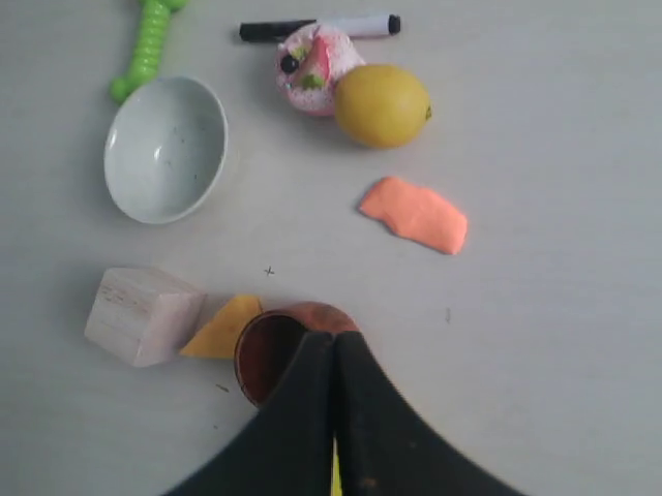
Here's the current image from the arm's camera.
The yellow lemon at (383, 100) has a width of 6 cm.
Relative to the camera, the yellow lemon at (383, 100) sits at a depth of 34 cm.
